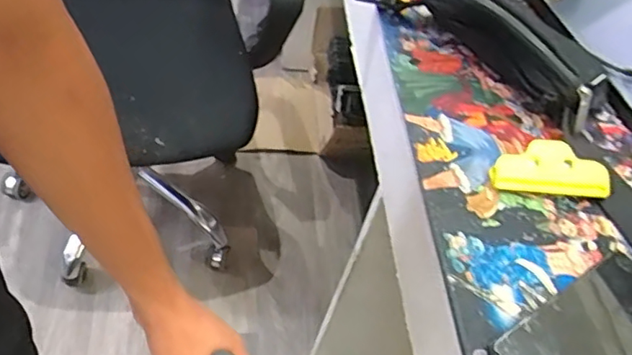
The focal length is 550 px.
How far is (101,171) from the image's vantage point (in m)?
0.40

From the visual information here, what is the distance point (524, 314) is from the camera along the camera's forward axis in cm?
42.2

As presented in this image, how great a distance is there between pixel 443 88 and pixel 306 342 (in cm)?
77.7

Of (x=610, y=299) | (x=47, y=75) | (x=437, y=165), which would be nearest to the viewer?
(x=47, y=75)

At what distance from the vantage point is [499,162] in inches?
19.90

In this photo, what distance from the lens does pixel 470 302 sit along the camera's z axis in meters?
0.43

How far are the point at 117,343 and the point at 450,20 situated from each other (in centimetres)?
94.5

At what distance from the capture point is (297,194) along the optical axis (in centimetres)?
144.6

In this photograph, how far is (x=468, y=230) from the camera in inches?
18.38

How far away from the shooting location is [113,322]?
1.15m

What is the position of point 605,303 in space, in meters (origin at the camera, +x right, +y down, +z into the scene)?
(0.218, 0.096, 0.435)

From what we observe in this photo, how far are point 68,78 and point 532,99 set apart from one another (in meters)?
0.43

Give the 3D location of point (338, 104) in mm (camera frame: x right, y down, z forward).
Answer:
(58, -199, 1512)

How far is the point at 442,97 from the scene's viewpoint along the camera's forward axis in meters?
0.57

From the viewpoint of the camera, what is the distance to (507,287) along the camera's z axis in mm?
438

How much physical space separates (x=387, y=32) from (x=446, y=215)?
0.803 ft

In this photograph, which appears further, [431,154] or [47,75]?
[431,154]

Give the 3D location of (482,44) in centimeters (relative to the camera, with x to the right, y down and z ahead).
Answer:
(16.8, -13.6, 57.8)

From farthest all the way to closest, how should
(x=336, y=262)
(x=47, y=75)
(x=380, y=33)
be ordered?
(x=336, y=262)
(x=380, y=33)
(x=47, y=75)

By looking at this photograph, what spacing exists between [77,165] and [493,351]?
327mm

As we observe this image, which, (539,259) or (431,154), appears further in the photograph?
(431,154)

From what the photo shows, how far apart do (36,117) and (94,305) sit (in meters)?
0.91

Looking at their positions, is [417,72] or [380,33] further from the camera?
[380,33]
